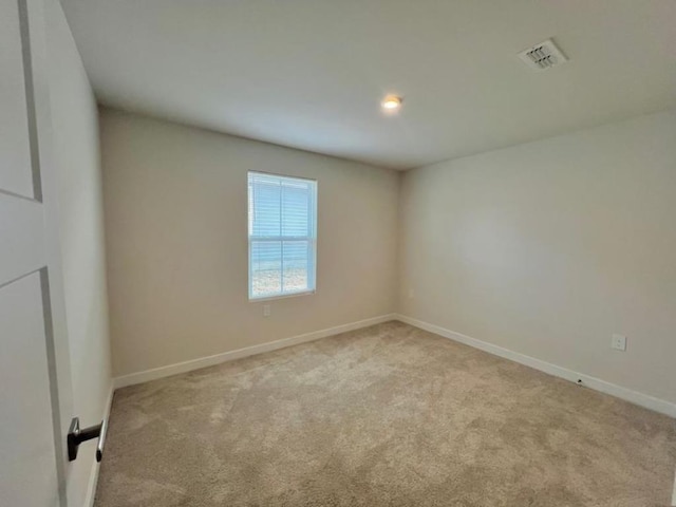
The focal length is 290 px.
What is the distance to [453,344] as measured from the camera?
3.53m

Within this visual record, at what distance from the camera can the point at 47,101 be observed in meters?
0.64

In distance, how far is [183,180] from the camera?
2.67 m

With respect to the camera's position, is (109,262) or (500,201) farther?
(500,201)

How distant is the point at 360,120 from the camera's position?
8.17 ft

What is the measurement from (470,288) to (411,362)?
1210 mm

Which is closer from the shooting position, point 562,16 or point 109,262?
point 562,16

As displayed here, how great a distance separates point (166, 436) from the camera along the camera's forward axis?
1885 millimetres

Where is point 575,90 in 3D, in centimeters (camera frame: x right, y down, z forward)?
(156, -107, 192)

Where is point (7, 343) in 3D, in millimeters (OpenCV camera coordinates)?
(-438, 120, 388)

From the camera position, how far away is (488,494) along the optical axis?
4.94ft

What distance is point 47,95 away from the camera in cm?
64

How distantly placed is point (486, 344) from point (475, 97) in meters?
2.62

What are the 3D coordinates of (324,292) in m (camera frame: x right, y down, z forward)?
(-0.17, 0.49, 3.71)

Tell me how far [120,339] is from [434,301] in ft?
11.4

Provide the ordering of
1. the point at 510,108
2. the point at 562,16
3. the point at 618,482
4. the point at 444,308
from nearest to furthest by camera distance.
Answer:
the point at 562,16 → the point at 618,482 → the point at 510,108 → the point at 444,308

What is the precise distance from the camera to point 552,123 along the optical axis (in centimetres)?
247

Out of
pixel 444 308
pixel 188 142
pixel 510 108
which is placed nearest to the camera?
pixel 510 108

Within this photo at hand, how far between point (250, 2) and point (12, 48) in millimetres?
1126

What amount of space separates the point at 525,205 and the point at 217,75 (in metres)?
3.00

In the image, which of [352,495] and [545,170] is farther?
[545,170]

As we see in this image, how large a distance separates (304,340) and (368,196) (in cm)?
206

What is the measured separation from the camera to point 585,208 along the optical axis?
8.56 ft
